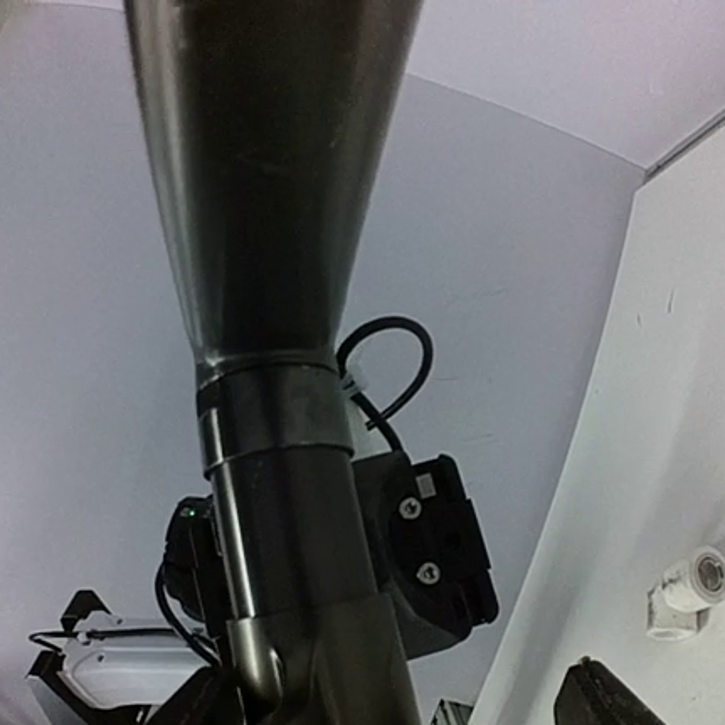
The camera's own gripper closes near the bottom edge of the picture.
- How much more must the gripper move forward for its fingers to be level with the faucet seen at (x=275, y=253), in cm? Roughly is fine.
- 1 cm
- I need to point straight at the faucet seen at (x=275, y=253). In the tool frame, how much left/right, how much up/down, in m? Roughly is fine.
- Left 0.02 m and up 0.07 m
